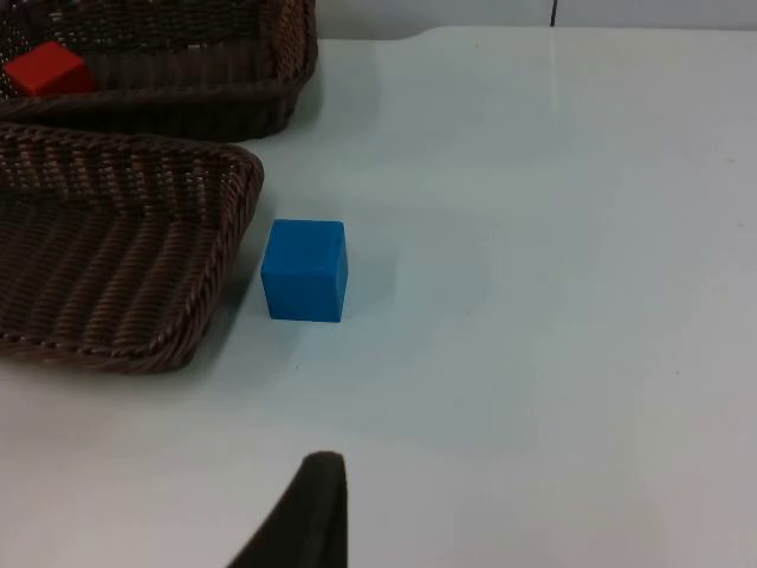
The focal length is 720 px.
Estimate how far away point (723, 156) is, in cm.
58.5
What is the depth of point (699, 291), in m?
0.50
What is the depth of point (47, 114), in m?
0.56
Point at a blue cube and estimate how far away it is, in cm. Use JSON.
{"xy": [304, 269], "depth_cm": 46.1}
